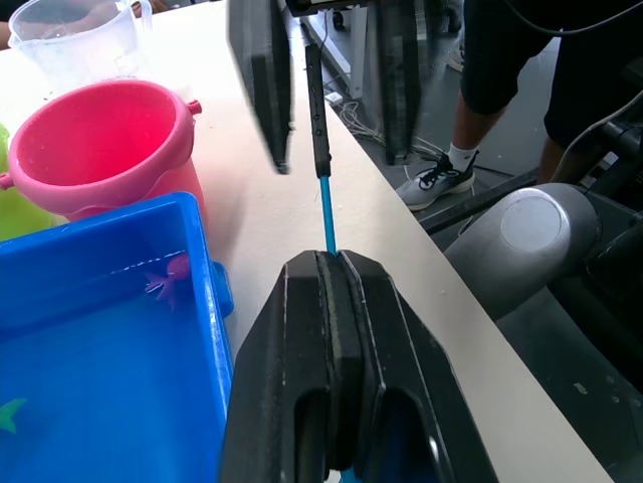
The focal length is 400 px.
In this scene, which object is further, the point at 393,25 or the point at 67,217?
the point at 67,217

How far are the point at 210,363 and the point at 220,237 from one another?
0.17 metres

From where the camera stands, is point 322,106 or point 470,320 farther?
point 470,320

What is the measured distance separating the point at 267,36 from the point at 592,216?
15.21 inches

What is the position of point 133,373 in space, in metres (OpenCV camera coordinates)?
(-0.123, 0.087, 0.257)

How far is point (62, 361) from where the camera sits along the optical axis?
267 mm

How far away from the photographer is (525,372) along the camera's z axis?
258 millimetres

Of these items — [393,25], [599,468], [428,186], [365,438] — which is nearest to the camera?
[365,438]

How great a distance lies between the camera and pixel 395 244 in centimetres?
33.5

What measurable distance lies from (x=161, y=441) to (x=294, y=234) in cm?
18.2

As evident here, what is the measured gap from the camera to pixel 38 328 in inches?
10.69

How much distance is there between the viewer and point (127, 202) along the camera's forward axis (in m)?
0.25

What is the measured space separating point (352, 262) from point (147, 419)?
0.723 ft

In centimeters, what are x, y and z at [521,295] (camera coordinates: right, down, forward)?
(21.2, 5.7, 41.1)

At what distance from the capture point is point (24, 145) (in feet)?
0.87

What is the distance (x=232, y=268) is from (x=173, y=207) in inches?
3.28

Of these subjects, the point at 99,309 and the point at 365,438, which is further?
the point at 99,309

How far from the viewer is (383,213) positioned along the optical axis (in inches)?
13.99

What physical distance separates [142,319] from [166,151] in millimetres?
120

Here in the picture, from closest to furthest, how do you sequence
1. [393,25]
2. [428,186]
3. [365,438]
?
1. [365,438]
2. [393,25]
3. [428,186]

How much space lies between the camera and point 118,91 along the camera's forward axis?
0.30 m

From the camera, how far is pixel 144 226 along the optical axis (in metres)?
0.25

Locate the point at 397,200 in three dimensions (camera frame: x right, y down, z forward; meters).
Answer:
(0.071, -0.037, 0.363)
